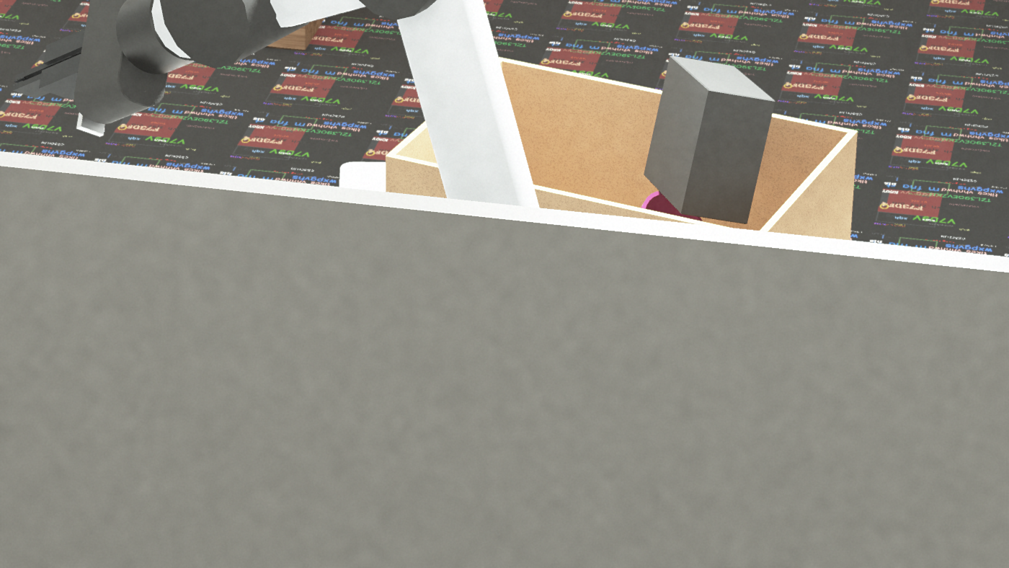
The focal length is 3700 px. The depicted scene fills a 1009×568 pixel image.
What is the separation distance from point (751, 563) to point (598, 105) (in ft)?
2.041

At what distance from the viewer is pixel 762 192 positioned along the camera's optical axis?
2.859 m

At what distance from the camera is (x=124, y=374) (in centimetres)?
239.0

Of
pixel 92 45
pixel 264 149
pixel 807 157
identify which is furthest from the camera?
pixel 264 149

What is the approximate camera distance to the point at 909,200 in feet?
15.252

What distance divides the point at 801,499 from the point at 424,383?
249 mm

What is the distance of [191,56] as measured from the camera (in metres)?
2.516

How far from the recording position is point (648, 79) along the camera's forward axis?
4959mm

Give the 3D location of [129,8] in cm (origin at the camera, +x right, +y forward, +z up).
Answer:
(-26.3, 259.1, 19.3)

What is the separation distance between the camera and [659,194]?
277.8cm

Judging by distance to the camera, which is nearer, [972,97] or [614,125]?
[614,125]

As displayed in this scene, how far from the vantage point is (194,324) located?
7.750 ft

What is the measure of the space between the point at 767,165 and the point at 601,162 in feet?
0.464

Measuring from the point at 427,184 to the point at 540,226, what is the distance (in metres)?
0.478

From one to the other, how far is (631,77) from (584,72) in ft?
0.214

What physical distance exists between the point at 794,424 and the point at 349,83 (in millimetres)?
2675

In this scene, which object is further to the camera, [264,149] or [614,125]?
[264,149]

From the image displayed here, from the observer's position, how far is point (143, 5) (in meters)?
2.575

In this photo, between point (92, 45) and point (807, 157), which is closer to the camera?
point (92, 45)

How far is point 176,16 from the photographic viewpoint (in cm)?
251.0

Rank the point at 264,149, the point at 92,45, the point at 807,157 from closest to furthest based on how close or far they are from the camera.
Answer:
1. the point at 92,45
2. the point at 807,157
3. the point at 264,149

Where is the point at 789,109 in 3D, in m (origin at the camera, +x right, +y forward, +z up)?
(0.376, 4.884, 0.231)

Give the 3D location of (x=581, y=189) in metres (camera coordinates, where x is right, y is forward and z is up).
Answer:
(0.061, 2.929, 0.075)
